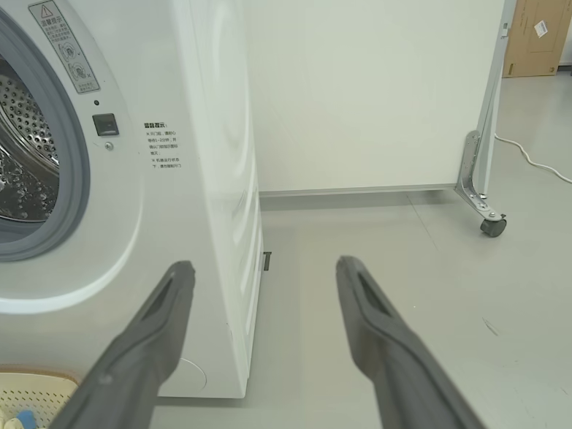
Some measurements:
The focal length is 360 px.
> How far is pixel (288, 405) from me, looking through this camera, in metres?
Pixel (288, 405) sits about 0.566 metres away.
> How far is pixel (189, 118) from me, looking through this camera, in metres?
Pixel (189, 118) sits about 0.325 metres away.
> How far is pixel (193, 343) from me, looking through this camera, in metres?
Pixel (193, 343) sits about 0.474 metres away.
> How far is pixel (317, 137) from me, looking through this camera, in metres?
Pixel (317, 137) sits about 0.992 metres away.
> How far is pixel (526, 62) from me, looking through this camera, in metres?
Pixel (526, 62) sits about 2.715 metres away.
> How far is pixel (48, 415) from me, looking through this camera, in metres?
Pixel (48, 415) sits about 0.507 metres away.
